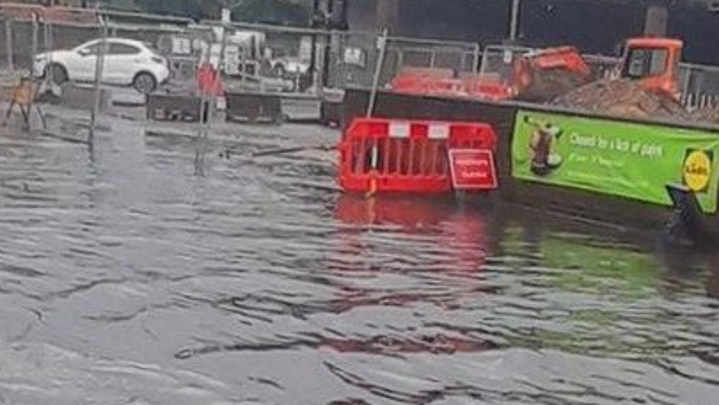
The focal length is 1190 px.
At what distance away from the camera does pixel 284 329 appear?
27.5 feet

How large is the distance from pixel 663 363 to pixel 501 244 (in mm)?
5112

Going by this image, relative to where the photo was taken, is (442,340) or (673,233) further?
(673,233)

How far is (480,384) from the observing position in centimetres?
730

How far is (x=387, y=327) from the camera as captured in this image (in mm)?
8661

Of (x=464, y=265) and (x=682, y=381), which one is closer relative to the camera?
(x=682, y=381)

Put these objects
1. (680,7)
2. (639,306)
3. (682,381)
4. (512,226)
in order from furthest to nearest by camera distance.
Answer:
(680,7), (512,226), (639,306), (682,381)

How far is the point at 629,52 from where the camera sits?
21038 mm

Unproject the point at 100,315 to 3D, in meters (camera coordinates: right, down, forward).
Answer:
(-1.80, 0.79, 8.40)

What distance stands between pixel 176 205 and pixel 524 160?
5.24 meters

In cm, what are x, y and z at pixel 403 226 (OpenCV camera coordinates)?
(53, 28, 1395)

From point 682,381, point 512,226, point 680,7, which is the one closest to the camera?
point 682,381

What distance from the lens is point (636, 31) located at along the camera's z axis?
123 feet

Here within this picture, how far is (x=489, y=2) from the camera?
39514 millimetres

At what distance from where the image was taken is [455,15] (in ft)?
131

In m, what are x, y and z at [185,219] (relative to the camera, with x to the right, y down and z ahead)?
(-1.93, 0.19, 13.36)

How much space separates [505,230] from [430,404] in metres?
7.77

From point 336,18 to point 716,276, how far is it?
2930 cm

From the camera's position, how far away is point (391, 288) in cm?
1013

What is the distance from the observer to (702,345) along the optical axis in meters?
8.75

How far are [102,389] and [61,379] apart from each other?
0.30 meters

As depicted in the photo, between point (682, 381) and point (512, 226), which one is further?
point (512, 226)

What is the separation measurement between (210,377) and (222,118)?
22.1 m
